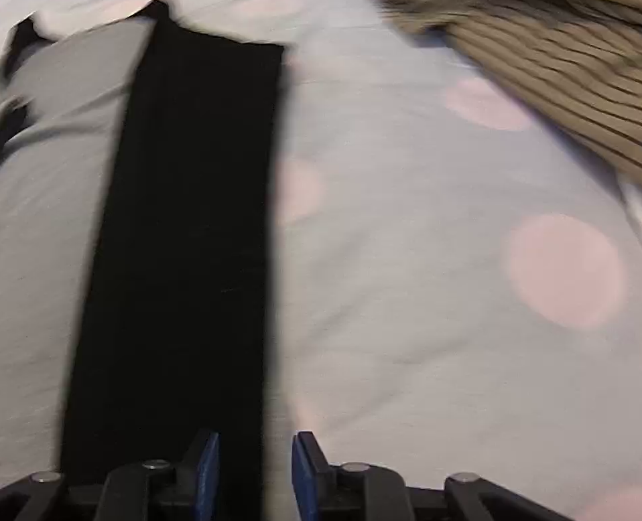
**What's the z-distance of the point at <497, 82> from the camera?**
352 millimetres

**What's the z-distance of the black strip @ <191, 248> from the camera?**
246 millimetres

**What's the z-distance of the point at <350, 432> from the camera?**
194 millimetres

